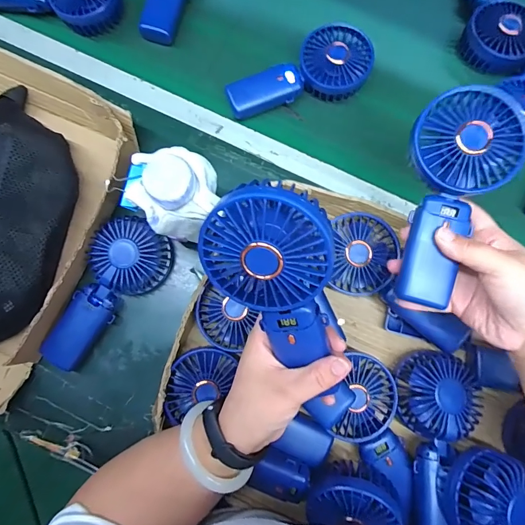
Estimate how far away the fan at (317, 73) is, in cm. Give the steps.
Edge pixels: (236, 119), (367, 36)
Physical span ≈ 19.4 cm
Span in pixels = √((367 − 236)² + (119 − 36)²) = 155 px
Focal length ≈ 380 px
Distance = focal length × physical span ÷ span in pixels = 380 × 19.4 ÷ 155 = 47.6 cm
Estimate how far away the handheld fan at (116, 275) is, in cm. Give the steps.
Edge pixels: (41, 357), (163, 236)
Physical span ≈ 19.0 cm
Span in pixels = √((163 − 41)² + (357 − 236)²) = 172 px
Distance = focal length × physical span ÷ span in pixels = 380 × 19.0 ÷ 172 = 42.0 cm
